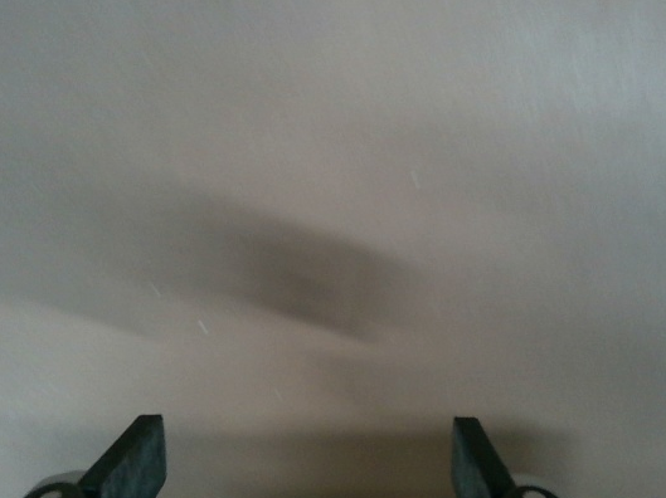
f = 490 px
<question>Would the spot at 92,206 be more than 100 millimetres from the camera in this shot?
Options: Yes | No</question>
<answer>Yes</answer>
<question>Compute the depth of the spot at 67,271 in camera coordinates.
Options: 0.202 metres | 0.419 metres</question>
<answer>0.202 metres</answer>
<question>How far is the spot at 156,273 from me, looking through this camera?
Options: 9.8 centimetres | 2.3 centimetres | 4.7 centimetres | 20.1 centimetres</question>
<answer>20.1 centimetres</answer>
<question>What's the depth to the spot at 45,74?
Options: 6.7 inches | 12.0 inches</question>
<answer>6.7 inches</answer>
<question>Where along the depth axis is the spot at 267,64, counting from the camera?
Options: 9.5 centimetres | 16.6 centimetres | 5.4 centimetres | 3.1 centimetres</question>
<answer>16.6 centimetres</answer>
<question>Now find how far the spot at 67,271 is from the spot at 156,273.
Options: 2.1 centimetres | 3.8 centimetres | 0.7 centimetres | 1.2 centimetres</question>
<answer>3.8 centimetres</answer>
